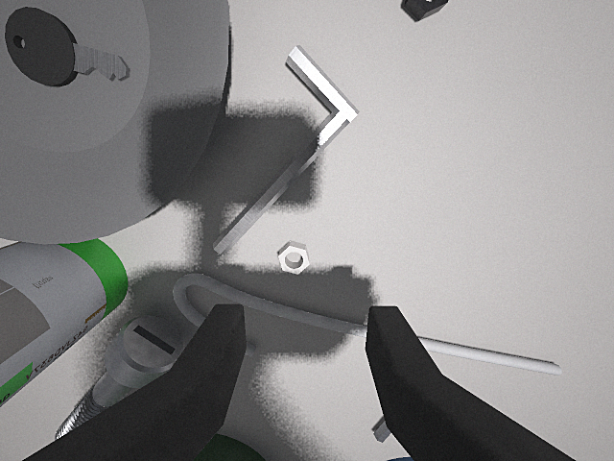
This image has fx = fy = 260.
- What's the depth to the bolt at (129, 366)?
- About 0.111 m.
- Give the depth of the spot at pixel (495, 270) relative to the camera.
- Approximately 0.127 m.
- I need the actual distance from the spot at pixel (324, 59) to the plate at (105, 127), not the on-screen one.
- Somewhere around 0.091 m.
